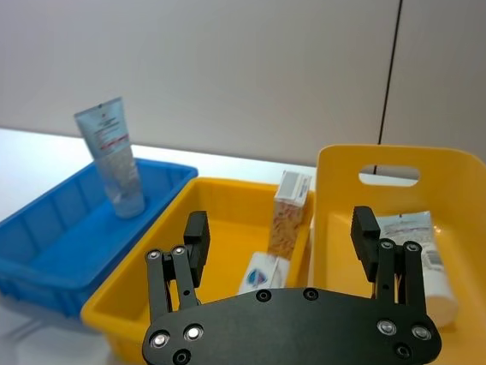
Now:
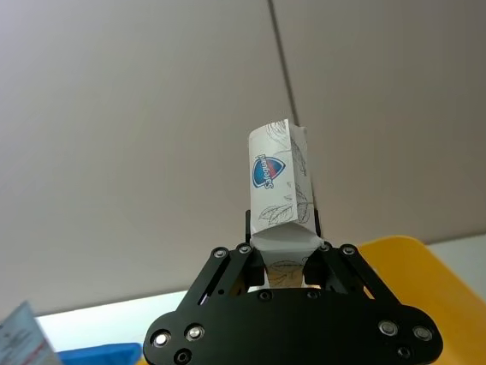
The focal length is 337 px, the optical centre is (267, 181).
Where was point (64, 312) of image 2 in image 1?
[133, 144]
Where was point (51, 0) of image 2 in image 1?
out of view
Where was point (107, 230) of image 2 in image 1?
[188, 77]
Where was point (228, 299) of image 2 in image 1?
on the gripper
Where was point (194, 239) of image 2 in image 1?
[260, 108]
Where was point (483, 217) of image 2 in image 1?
out of view
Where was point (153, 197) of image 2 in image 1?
[237, 55]
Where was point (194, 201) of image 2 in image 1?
[272, 70]
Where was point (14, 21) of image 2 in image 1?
out of view
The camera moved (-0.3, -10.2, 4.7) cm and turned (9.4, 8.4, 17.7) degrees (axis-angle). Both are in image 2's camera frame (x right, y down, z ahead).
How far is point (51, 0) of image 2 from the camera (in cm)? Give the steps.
In image 1: out of view, so can't triangulate
Depth by eye ≈ 39.7 cm
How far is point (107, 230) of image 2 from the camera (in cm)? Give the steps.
In image 1: (188, 77)
Lens distortion: small
With the camera's turn undone = (188, 77) rotated by (-9.4, -8.4, -17.7) degrees = (117, 167)
Shift in y = 167 - 230 = -63 px
Pixels from centre = 167 - 181 = -14 px
Depth = (focal length · move down - pixels from centre · move ahead) / shift = (337 · (-10.2) - (-14) · 4.7) / (-63) = (-3437.4 - (-65.8)) / (-63) = -3371.6 / (-63) = 53.5 cm
